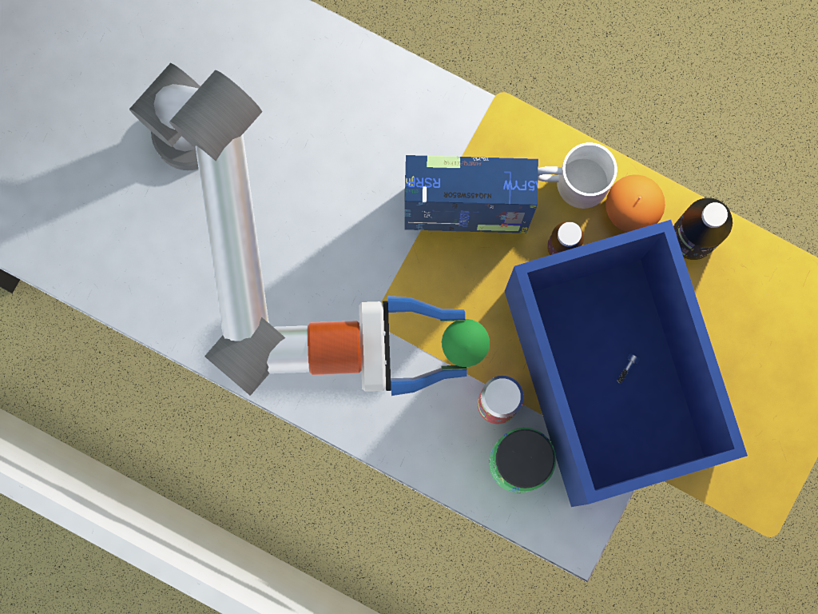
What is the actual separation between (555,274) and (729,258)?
0.900 ft

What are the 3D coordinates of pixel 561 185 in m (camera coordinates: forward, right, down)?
(2.287, 0.203, -0.161)

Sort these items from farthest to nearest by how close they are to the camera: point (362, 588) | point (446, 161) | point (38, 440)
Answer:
point (362, 588)
point (38, 440)
point (446, 161)

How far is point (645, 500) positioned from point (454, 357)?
125.1 centimetres

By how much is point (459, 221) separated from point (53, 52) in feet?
1.999

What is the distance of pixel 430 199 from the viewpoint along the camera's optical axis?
2.128m

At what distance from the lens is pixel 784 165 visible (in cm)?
324.8

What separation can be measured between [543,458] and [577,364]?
193 mm

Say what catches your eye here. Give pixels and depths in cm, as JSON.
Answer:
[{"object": "can", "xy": [500, 399], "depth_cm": 216.3}, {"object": "bottle", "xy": [703, 228], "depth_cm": 218.3}]

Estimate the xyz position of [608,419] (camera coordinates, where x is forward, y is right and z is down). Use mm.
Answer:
(2291, 264, 149)

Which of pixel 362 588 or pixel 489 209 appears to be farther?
pixel 362 588

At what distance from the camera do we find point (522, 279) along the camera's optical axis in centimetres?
209.6

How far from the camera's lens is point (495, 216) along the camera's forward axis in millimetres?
2208

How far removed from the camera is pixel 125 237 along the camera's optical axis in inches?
91.58

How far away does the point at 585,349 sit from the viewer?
2.303 m

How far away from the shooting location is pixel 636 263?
2.318 meters

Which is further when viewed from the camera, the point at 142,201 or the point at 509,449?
the point at 142,201

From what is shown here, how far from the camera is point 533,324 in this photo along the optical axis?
2089 millimetres
